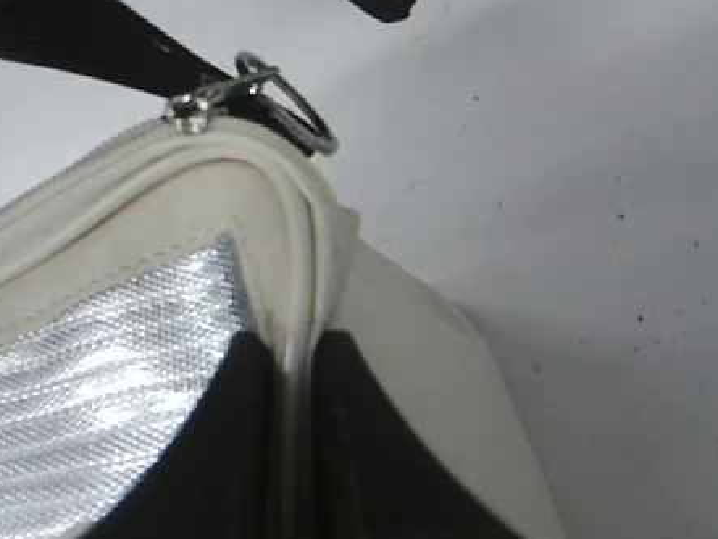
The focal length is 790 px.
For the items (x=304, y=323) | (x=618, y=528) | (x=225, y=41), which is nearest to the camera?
(x=304, y=323)

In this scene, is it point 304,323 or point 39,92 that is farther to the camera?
point 39,92

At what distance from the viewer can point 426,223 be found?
247 millimetres

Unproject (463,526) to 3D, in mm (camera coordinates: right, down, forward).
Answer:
(9, 23, 74)

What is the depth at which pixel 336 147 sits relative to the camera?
10.17 inches

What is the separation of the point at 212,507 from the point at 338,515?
1.2cm

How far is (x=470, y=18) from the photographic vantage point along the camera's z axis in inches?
10.24

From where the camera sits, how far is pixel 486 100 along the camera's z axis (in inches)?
9.85

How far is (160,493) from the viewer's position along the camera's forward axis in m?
0.078

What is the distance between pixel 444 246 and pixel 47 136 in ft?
0.598

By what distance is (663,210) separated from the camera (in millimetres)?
223

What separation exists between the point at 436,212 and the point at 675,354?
0.077m

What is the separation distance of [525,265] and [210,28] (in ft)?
0.514

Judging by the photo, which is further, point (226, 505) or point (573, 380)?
point (573, 380)

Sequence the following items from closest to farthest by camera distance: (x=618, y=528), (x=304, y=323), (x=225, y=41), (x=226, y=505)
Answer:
(x=226, y=505) → (x=304, y=323) → (x=618, y=528) → (x=225, y=41)

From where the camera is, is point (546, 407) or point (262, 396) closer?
point (262, 396)

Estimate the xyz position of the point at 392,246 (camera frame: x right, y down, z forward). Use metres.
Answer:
(0.011, -0.007, 0.250)

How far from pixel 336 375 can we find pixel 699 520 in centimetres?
13.8

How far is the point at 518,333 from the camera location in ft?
0.750

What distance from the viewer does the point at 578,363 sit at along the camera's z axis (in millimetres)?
221

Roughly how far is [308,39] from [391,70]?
37mm

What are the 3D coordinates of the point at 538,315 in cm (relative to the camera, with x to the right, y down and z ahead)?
(5.0, 1.3, 22.8)

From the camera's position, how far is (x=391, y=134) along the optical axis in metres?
0.260
